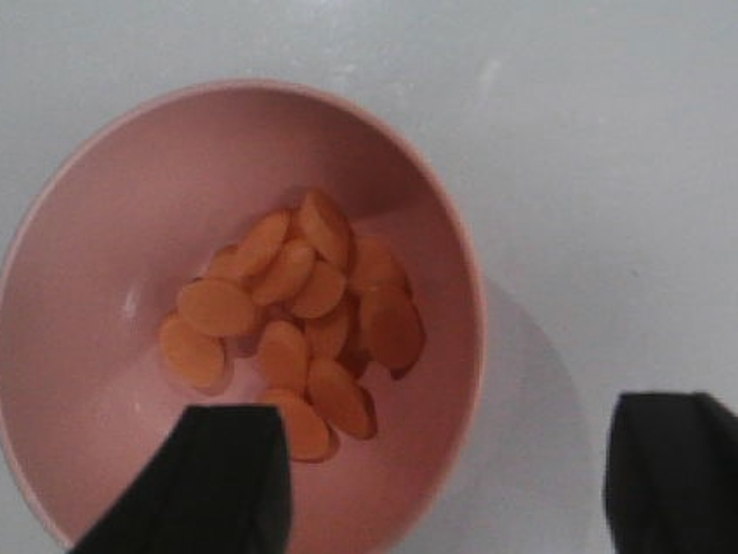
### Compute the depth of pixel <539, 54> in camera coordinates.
273 mm

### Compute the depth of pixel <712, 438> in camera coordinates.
96 mm

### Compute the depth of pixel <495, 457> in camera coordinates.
262 mm

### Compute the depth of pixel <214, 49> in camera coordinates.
301 mm

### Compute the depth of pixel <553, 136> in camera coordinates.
269 mm

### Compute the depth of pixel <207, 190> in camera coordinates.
266 mm

